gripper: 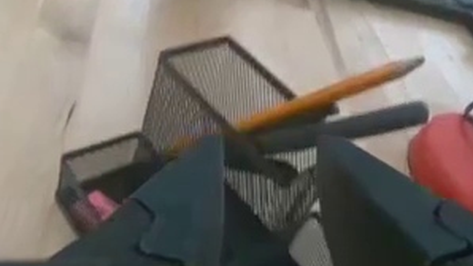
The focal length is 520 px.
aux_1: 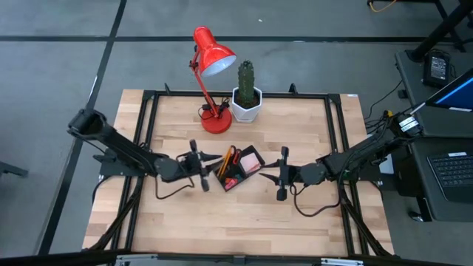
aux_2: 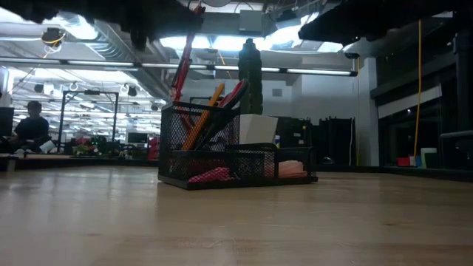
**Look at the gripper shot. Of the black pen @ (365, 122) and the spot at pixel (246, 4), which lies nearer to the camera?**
The black pen @ (365, 122)

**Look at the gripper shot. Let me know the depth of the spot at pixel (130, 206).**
About 7.2 cm

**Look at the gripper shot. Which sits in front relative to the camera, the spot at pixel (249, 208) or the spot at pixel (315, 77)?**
The spot at pixel (249, 208)

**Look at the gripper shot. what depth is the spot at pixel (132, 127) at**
About 36.9 cm

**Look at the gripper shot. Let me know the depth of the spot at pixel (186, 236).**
About 6.5 cm

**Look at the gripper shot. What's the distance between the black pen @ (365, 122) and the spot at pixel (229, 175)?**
About 9.1 cm

